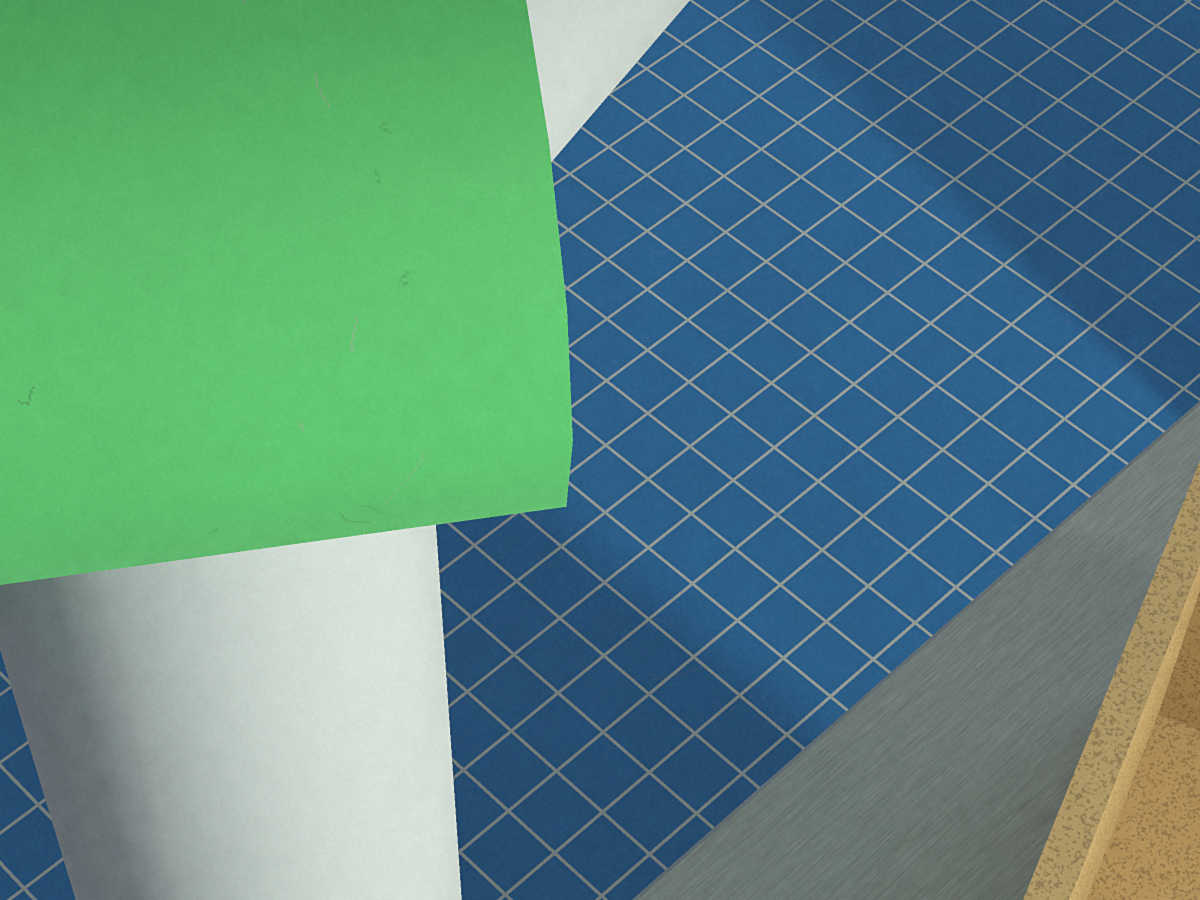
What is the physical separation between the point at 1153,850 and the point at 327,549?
0.537 m

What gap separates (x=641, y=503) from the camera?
1760mm

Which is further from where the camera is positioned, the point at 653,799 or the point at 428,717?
the point at 653,799

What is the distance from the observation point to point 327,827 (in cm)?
40.3

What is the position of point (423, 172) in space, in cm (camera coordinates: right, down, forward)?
(-2.1, -3.3, 30.0)

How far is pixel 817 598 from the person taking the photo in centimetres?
171.2

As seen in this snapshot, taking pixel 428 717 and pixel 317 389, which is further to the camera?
pixel 428 717

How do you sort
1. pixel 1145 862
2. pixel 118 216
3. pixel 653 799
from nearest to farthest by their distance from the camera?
1. pixel 118 216
2. pixel 1145 862
3. pixel 653 799

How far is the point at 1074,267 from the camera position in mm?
1903

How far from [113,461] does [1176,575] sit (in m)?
0.440

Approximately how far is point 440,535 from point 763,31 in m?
0.566

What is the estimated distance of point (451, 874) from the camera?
0.464m

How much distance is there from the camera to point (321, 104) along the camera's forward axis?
0.984 ft

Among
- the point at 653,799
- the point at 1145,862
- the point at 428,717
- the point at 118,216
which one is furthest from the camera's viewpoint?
the point at 653,799

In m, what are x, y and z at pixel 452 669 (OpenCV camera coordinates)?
(-0.097, 0.145, 1.673)

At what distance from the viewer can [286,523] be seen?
1.072 ft

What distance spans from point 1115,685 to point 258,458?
0.403 meters

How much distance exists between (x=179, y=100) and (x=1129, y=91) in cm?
180.4

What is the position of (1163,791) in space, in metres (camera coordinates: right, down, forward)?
(0.187, 0.113, 0.842)

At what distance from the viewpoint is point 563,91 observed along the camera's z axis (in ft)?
1.348

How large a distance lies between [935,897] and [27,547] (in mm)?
548

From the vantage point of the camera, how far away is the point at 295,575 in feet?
1.156
